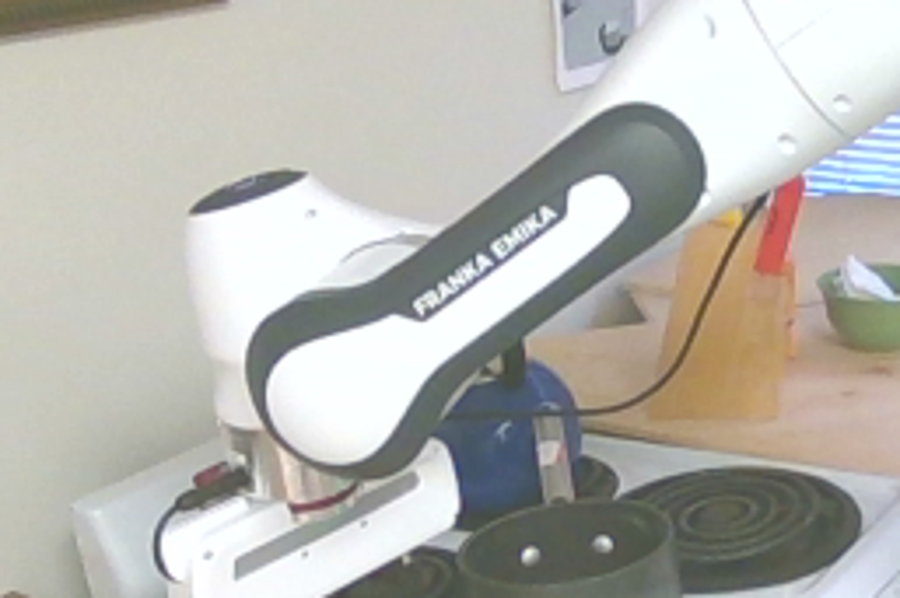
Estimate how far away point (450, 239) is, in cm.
64.0
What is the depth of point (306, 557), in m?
0.842
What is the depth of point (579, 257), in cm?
63.2
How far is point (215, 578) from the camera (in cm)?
79.9
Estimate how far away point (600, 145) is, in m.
0.615
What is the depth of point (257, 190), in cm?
75.0
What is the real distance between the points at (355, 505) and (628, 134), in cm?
34.2
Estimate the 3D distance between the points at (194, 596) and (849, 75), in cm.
45.6
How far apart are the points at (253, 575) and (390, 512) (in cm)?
10.2
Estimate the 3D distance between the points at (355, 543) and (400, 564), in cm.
5.0
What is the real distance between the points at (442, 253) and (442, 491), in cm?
28.9
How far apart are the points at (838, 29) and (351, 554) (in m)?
0.442
